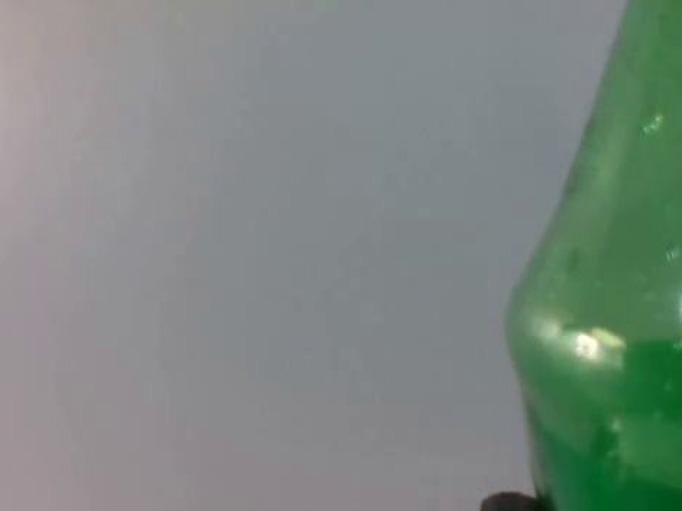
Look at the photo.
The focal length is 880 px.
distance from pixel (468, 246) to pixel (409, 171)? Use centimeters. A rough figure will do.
Approximately 3 cm.

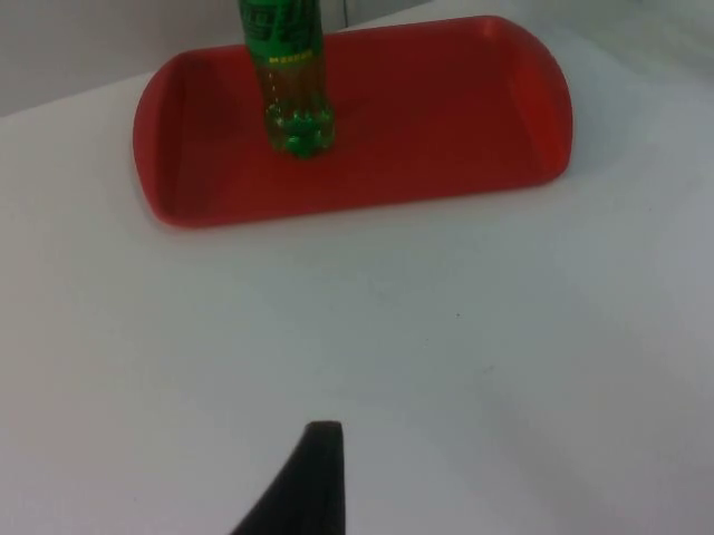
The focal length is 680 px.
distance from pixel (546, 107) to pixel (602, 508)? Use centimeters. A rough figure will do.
Approximately 36 cm.

